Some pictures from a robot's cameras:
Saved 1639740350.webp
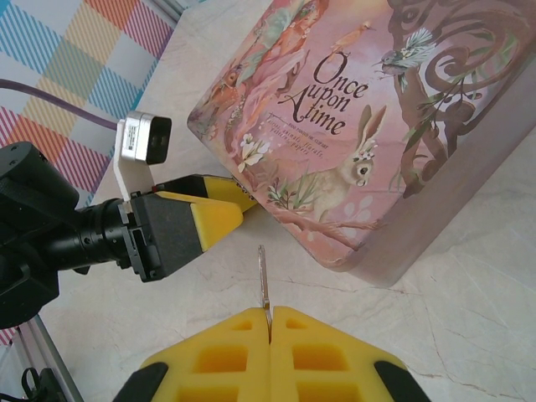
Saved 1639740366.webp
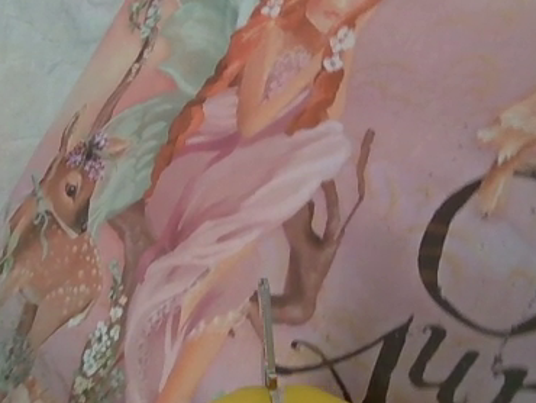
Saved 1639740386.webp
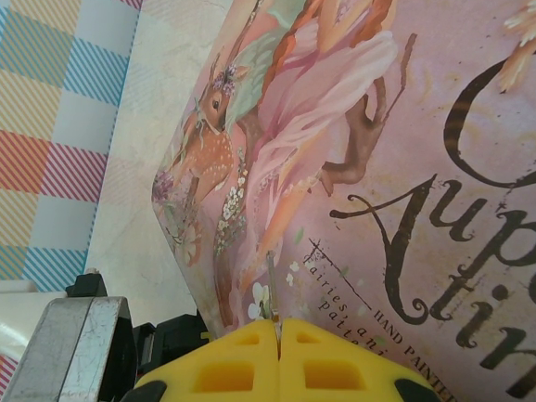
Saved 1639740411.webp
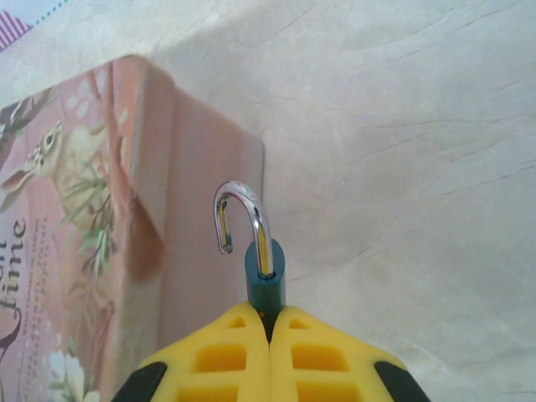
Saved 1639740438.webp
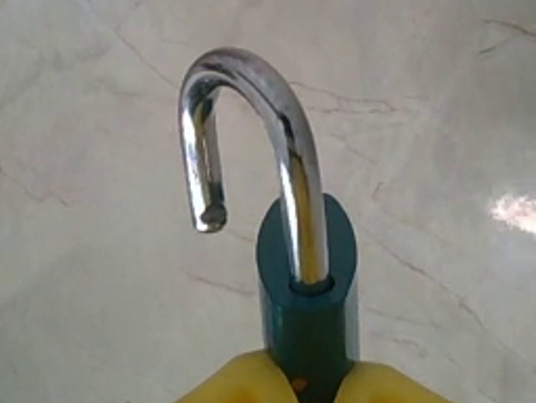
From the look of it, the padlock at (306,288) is 3.4 inches from the camera.
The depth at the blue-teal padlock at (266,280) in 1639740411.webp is 3.3 inches.
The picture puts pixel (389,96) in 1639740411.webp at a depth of 6.2 inches.
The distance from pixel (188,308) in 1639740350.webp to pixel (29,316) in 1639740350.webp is 5.8 inches.
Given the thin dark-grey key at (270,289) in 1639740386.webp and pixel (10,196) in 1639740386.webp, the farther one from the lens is pixel (10,196) in 1639740386.webp.
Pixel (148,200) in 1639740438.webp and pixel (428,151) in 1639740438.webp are 4.0 inches apart.
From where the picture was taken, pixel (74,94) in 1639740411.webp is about 5.2 inches away.
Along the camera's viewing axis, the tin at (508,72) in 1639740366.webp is 3.7 inches out.
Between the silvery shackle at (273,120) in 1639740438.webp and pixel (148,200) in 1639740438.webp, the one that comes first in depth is the silvery shackle at (273,120) in 1639740438.webp.
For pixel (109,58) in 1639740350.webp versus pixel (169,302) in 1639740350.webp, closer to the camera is pixel (169,302) in 1639740350.webp.
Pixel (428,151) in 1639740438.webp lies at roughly 5.6 inches from the camera.
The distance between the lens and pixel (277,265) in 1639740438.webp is 3.5 inches.
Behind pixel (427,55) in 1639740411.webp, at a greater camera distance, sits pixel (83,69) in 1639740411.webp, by 6.2 inches.
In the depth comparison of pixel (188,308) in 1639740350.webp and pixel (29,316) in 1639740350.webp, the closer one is pixel (29,316) in 1639740350.webp.
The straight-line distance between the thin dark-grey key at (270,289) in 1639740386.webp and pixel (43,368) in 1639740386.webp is 2.5 inches.
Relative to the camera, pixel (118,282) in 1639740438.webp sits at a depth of 10.0 inches.
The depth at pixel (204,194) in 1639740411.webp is 5.3 inches.
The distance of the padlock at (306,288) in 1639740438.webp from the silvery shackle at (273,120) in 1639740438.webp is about 0.7 inches.
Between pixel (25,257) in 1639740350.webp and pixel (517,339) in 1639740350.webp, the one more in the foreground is pixel (517,339) in 1639740350.webp.
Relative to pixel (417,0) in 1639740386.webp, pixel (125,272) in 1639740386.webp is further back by 14.0 inches.
